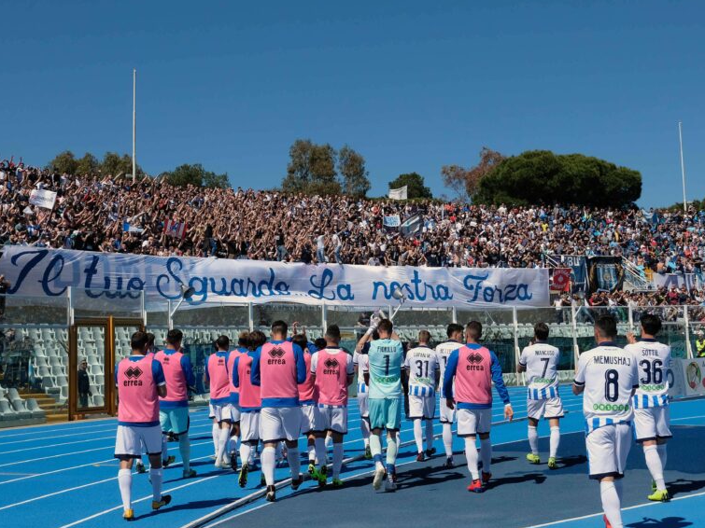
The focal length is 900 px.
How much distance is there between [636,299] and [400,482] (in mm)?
26440

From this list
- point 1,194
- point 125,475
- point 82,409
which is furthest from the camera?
point 1,194

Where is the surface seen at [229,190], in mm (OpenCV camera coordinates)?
(-5183, -3080, 37918)

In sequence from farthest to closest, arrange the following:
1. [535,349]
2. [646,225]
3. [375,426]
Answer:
[646,225]
[535,349]
[375,426]

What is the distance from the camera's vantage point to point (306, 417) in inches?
496

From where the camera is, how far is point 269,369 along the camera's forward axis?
444 inches

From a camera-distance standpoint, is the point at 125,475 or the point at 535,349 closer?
the point at 125,475

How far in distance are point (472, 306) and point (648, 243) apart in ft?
69.7

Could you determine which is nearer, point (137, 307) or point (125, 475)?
point (125, 475)

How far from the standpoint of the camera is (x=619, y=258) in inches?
1551

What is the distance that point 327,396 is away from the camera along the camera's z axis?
12320 millimetres

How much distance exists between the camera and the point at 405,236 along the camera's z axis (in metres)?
37.2

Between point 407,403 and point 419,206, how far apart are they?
29203 mm

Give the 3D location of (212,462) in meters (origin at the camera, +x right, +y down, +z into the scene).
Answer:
(-2.31, 3.27, 14.77)

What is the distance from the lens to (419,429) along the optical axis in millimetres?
14271

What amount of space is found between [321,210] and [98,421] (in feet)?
59.1

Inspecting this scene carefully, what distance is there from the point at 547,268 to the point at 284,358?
25.8 meters

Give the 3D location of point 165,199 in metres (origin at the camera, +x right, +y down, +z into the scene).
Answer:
(-6.56, -2.28, 31.68)

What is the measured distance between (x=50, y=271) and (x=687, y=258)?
33.9 metres

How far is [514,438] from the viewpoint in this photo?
17044 millimetres

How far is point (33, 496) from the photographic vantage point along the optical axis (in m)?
11.5

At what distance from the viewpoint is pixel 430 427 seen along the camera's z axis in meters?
14.8

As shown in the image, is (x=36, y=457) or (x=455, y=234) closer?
(x=36, y=457)
